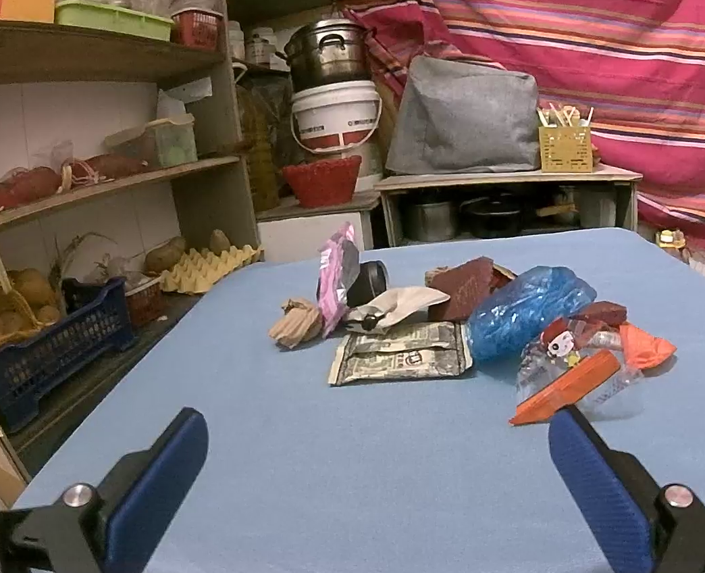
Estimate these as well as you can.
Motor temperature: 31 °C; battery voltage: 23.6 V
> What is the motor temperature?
The motor temperature is 31 °C.
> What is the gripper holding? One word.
Nothing
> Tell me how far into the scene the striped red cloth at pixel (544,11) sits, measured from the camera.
111.4 centimeters
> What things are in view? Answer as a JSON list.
["blue-covered table", "gripper fingers", "crumpled blue plastic bag", "pink packet", "silver printed pouch", "orange wrapper", "clear plastic packet", "beige cloth", "black cylindrical object", "egg tray", "blue crate", "shelves", "metal pot", "white bucket", "red basket", "grey cloth-covered object", "yellow basket", "striped red cloth"]
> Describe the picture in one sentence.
Two blue-padded gripper fingers are open over a blue-covered table with a pile of crumpled packets and bags, with cluttered shelves, pots and a striped red cloth behind it.
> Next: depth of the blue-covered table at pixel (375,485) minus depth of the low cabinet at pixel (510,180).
-78.3 centimeters
